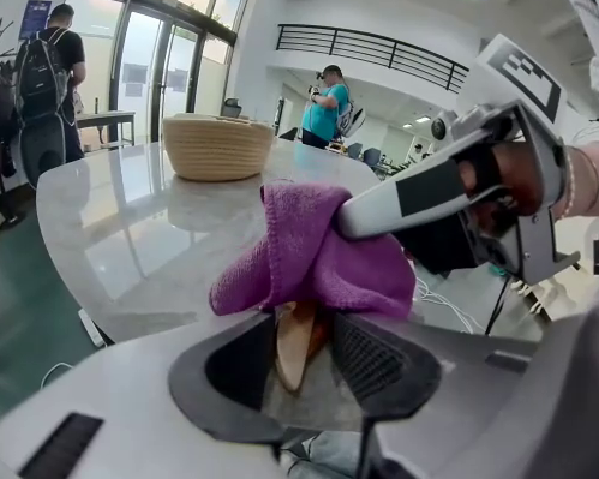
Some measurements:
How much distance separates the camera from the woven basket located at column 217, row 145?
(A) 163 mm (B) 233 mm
B
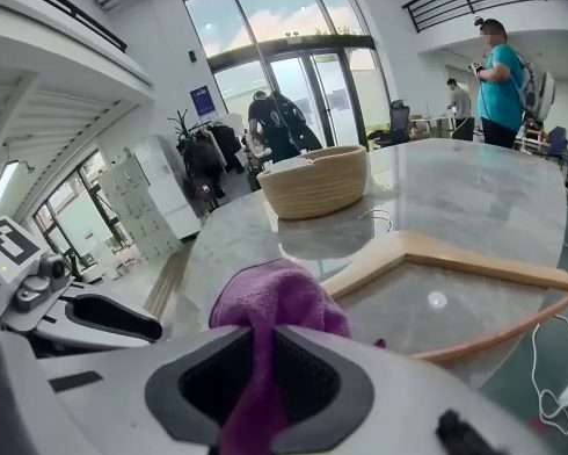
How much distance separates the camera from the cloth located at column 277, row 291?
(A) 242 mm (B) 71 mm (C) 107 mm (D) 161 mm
C
